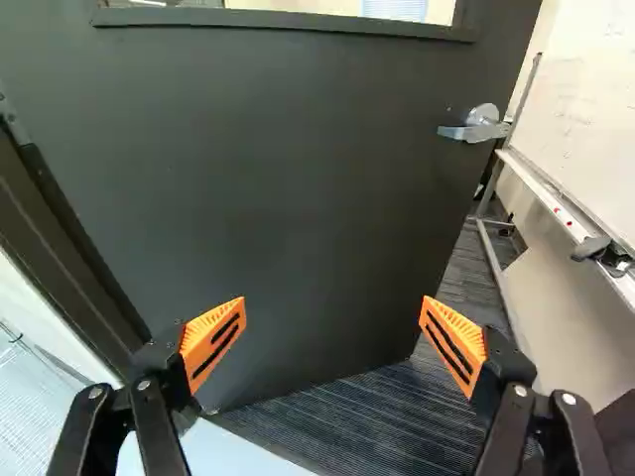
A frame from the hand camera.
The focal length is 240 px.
Less than 600 millimetres from the camera: is that where the whiteboard @ (x=585, y=110) is?
Answer:
No.
Less than 2000 millimetres from the camera: is that where pixel (x=406, y=423) is?
Answer:
Yes.
Less than 900 millimetres from the camera: is that where pixel (x=216, y=205) is?
Answer:
Yes.
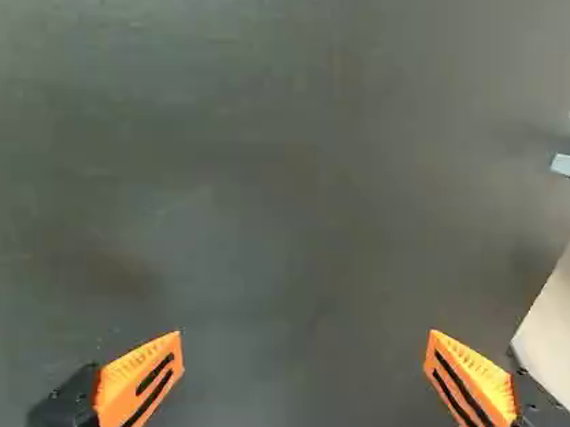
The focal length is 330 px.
Less than 80 millimetres from the camera: is that where pixel (x=28, y=397) is?
Answer:
No.
Less than 400 millimetres from the camera: is that where pixel (x=551, y=78) is?
Answer:
Yes.
Less than 180 millimetres from the camera: is that where pixel (x=510, y=167) is?
Answer:
No.
